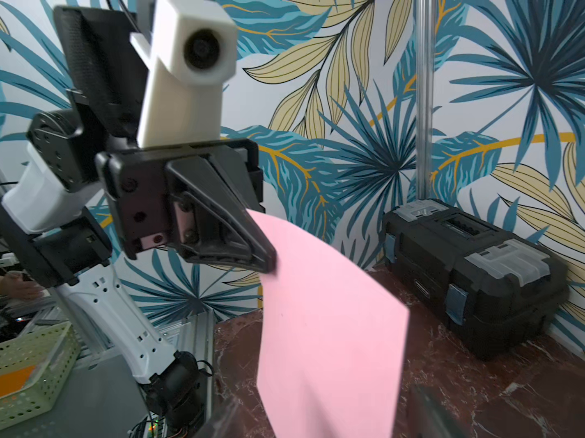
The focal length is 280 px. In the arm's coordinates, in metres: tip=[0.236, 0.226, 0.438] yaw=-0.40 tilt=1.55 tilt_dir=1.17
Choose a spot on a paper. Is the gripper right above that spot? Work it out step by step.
Paper: at (311, 403)
Spot straight below the gripper: (333, 437)
Offset right in the image ≈ -0.011 m
Offset up in the image ≈ 0.018 m
Image right, in the arm's axes = (cos(yaw), sin(yaw)) = (cos(-0.40), sin(-0.40)) = (0.921, -0.389)
Image up, in the arm's axes = (-sin(yaw), cos(yaw)) = (0.389, 0.921)
Move = offset right × image right + offset up × image up = -0.011 × (0.921, -0.389) + 0.018 × (0.389, 0.921) = (-0.003, 0.021) m
Goal = tip + move = (0.236, 0.226) + (-0.003, 0.021) = (0.233, 0.247) m
Length of the move = √((-0.003)² + 0.021²) = 0.021 m
Lined up (within 0.02 m)? 0.021 ≥ 0.02, so no
